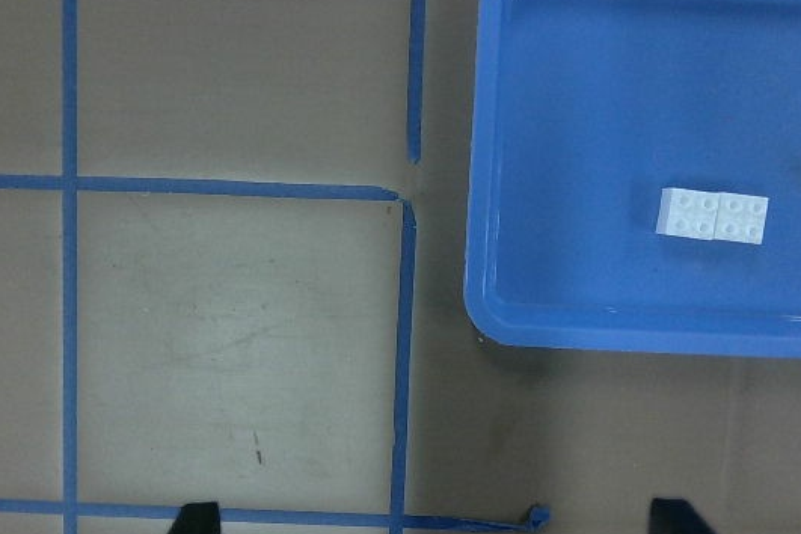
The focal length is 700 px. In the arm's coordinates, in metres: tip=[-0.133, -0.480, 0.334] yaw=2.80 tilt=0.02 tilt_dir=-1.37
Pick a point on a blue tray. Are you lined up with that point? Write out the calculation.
Blue tray: at (646, 67)
Spot straight below the gripper: (406, 295)
Error right in the image ≈ 0.165 m
Error up in the image ≈ 0.159 m
Image right, in the arm's axes = (cos(yaw), sin(yaw)) = (cos(2.80), sin(2.80)) = (-0.942, 0.335)
Image up, in the arm's axes = (-sin(yaw), cos(yaw)) = (-0.335, -0.942)
Move = error right × image right + error up × image up = 0.165 × (-0.942, 0.335) + 0.159 × (-0.335, -0.942) = (-0.209, -0.095) m
Target = tip + move = (-0.133, -0.480) + (-0.209, -0.095) = (-0.342, -0.575) m
Distance to move = √((-0.209)² + (-0.095)²) = 0.230 m
Lined up (within 0.02 m)? 0.230 ≥ 0.02, so no
